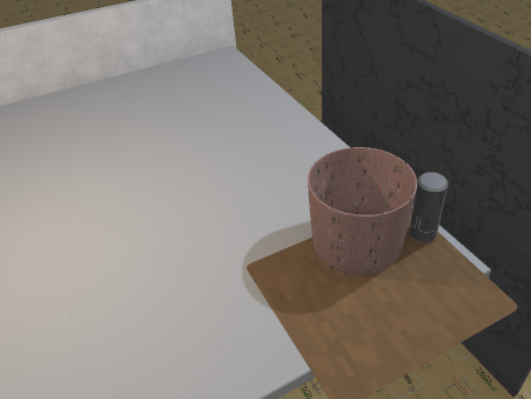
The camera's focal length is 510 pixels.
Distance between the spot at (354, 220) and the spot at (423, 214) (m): 0.171
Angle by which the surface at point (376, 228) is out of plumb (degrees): 3
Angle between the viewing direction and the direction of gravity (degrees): 49
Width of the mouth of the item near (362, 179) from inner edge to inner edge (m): 0.180
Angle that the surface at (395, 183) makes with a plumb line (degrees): 3
